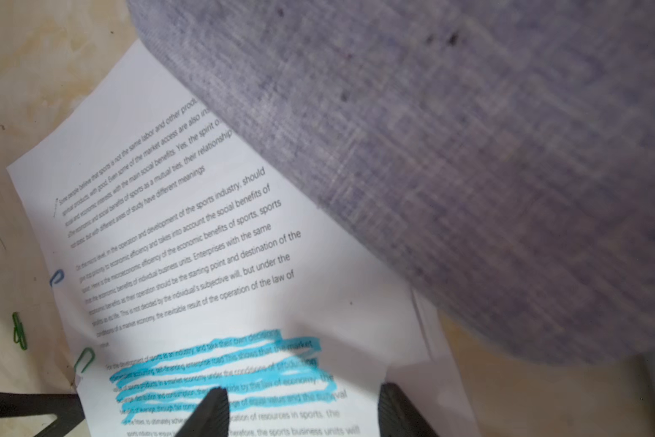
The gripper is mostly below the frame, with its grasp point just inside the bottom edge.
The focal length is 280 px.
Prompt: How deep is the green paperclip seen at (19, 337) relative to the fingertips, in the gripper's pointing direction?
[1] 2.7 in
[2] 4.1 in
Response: 2

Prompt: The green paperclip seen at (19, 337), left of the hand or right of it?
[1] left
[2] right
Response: 1

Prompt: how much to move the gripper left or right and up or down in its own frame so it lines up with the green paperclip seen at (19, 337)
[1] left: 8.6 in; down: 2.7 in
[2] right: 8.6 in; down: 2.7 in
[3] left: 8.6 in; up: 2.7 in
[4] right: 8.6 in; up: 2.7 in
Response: 1

